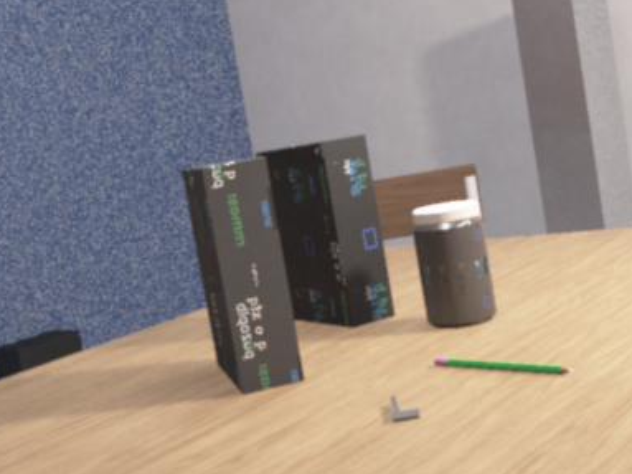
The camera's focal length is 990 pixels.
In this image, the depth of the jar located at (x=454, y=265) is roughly 1.05 metres.
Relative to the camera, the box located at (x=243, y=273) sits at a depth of 0.93 metres.
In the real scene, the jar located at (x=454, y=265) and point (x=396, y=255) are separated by 0.68 metres, point to point.
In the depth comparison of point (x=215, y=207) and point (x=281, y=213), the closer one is point (x=215, y=207).
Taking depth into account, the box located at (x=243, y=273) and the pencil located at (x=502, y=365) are 0.25 metres apart.
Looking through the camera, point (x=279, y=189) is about 1.24 metres away.
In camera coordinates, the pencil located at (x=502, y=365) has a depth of 0.86 metres.
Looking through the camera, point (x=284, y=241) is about 1.25 metres away.
